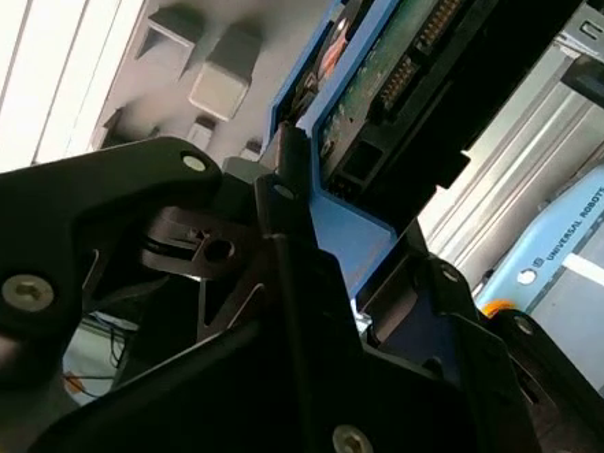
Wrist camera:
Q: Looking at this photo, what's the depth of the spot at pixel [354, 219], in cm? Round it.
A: It's about 13 centimetres away.
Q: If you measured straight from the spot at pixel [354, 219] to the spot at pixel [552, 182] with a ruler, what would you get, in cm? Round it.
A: Close to 42 centimetres.
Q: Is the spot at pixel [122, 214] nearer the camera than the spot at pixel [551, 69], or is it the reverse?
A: The spot at pixel [122, 214], it seems.
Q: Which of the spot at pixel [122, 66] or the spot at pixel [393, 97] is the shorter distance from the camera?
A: The spot at pixel [393, 97].
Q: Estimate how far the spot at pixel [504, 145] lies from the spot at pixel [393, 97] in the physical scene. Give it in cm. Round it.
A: I get 39 centimetres.
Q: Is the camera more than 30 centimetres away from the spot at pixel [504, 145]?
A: yes
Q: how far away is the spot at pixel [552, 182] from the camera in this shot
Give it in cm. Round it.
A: Roughly 49 centimetres from the viewpoint.
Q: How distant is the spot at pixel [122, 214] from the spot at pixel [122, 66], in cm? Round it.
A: Around 38 centimetres.
